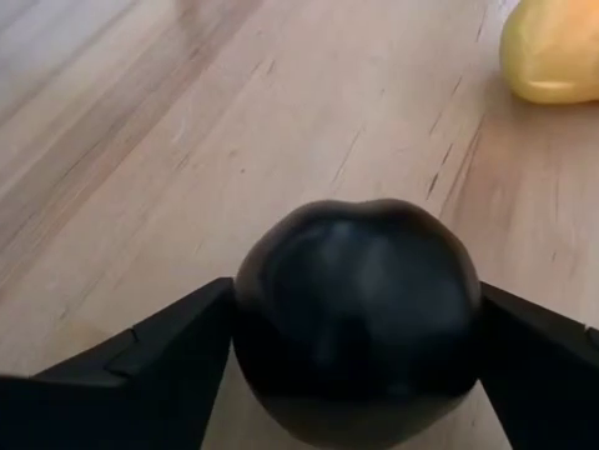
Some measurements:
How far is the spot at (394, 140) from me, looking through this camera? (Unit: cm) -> 15.5 cm
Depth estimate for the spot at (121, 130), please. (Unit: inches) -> 6.0 in
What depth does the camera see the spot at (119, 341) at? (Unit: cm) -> 7.0 cm
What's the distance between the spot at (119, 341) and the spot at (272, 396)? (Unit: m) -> 0.034 m
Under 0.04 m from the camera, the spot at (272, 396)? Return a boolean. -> false
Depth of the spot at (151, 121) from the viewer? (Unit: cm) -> 15.5 cm
